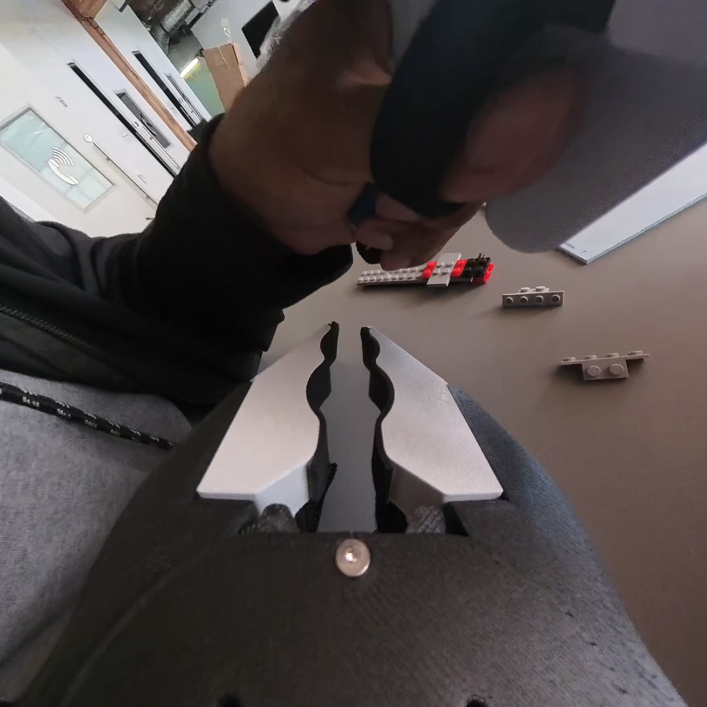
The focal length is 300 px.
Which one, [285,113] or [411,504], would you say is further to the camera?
[285,113]

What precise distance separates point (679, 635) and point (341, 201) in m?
0.177

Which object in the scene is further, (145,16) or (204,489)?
(145,16)

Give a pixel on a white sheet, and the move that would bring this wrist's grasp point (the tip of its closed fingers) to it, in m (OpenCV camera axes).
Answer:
(650,199), offset (0.181, -0.079, 0.027)

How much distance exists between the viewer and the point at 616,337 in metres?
0.147

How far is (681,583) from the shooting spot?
9.6cm

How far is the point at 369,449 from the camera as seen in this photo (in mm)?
183

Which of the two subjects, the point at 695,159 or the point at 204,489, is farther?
the point at 695,159

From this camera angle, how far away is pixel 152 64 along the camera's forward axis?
4.947 metres

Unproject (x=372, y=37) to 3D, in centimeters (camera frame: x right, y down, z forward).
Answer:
(0.5, -8.0, 7.5)

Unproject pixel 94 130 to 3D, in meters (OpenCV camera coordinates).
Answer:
(-3.234, -2.779, 3.703)

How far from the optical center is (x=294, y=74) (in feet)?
0.281

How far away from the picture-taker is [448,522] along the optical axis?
0.063 metres

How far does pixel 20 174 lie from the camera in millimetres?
2955

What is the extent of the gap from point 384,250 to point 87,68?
246.85 inches

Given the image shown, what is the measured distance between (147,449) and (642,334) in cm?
29.0

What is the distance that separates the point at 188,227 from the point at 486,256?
7.92 inches

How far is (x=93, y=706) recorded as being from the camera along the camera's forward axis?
3.6 cm
